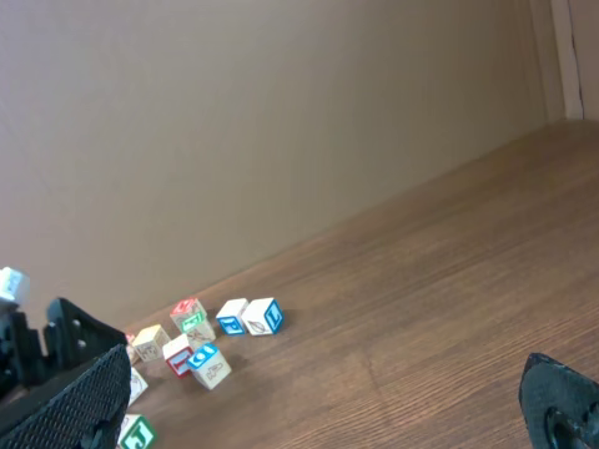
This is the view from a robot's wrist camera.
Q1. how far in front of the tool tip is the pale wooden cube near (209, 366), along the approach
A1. 241 mm

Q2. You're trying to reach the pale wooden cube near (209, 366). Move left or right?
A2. left

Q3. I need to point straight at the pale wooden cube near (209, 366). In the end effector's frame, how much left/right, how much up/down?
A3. 120 mm left, then 231 mm down

